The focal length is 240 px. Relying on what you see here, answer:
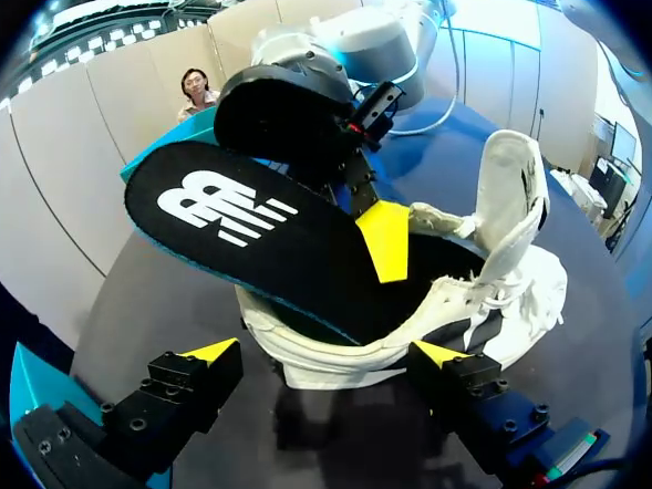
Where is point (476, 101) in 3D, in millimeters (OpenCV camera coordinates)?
(1341, -1307, 1481)

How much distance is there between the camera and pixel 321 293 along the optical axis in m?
0.097

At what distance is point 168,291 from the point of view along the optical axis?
0.272m

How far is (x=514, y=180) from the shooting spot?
3.48 inches

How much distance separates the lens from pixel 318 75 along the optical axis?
0.151 m

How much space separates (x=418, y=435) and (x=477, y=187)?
1.164 ft

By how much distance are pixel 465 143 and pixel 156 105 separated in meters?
2.352

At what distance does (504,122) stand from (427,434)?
247.8 centimetres

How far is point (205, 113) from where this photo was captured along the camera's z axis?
1.929 ft

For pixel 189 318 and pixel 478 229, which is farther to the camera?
pixel 189 318

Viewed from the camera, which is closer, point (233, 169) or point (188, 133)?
point (233, 169)

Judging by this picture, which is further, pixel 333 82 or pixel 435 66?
pixel 435 66

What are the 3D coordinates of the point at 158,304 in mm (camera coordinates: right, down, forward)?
(-233, 81, 257)

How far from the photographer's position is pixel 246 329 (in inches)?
8.58

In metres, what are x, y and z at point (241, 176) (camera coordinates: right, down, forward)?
(-0.041, -0.034, 0.107)

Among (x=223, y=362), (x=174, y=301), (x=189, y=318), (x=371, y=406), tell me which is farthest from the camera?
(x=174, y=301)

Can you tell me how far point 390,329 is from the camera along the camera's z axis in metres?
0.108

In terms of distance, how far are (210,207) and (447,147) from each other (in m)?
0.492

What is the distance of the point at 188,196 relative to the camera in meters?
0.088

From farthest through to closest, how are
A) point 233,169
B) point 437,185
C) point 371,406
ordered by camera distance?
point 437,185
point 371,406
point 233,169

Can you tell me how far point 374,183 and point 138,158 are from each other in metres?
0.556

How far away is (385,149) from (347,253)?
0.395 meters

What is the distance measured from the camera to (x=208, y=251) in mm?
81
